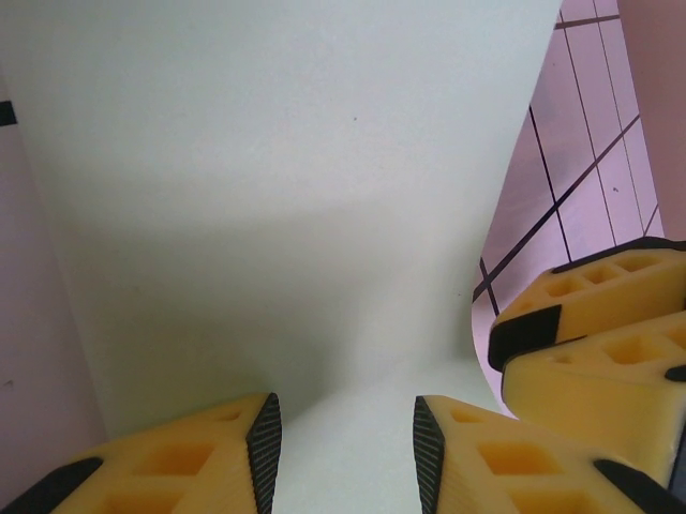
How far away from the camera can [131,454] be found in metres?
0.06

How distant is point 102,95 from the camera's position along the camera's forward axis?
86mm

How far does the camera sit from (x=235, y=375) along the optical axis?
103 millimetres

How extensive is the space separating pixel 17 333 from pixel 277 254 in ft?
0.19

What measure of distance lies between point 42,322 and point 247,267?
4.4 cm

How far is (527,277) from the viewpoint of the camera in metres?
0.21

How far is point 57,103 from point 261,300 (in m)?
0.06

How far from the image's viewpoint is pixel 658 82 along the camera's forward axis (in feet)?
1.57

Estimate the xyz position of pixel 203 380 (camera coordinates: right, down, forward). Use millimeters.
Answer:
(-32, 28, 98)

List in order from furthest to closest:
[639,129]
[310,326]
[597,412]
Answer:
[639,129] > [310,326] > [597,412]

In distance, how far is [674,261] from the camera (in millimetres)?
126

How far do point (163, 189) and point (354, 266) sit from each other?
0.192 feet

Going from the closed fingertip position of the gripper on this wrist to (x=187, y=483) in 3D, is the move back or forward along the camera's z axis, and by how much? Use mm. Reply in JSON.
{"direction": "back", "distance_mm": 36}

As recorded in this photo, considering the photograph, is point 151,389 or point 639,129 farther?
point 639,129

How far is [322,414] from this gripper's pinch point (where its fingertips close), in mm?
26

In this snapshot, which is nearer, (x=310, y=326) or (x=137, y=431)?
(x=137, y=431)

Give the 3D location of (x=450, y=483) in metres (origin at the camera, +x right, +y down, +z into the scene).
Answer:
(0.017, 0.035, 0.067)

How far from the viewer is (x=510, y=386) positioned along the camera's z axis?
11.2 cm

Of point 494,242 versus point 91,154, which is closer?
point 91,154

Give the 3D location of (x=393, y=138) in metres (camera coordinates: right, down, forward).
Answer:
(0.018, -0.041, 0.145)

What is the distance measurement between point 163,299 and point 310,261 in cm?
4.0

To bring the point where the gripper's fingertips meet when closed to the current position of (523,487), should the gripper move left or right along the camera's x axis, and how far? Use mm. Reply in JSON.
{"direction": "right", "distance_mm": 23}

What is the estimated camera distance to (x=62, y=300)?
0.08m

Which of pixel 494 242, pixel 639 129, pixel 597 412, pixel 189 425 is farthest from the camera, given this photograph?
pixel 639 129

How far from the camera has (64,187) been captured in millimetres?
83

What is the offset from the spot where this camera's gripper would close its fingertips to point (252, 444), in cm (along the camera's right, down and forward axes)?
(-1.6, -0.3, -2.2)

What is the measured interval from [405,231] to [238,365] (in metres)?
0.07
